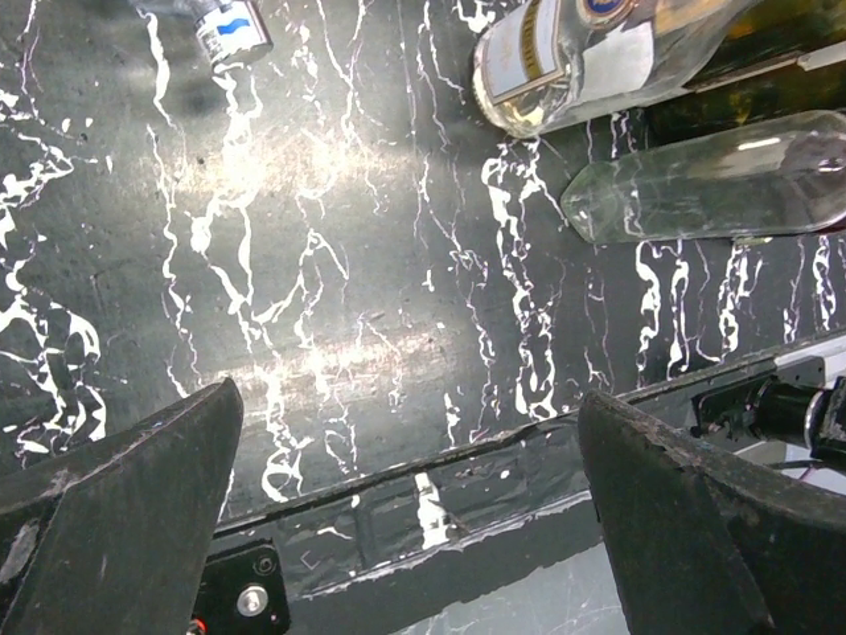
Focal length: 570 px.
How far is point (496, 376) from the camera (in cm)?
45.5
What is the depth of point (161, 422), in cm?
11.0
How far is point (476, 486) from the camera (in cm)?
45.8
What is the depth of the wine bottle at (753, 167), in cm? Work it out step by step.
Real span: about 6.5 cm
Edges: (744, 128), (769, 235)
Span in pixels = sqrt((769 - 744)^2 + (235 - 128)^2) = 110 px
Distance = focal length * real span / span in pixels = 570 * 6.5 / 110 = 33.7 cm
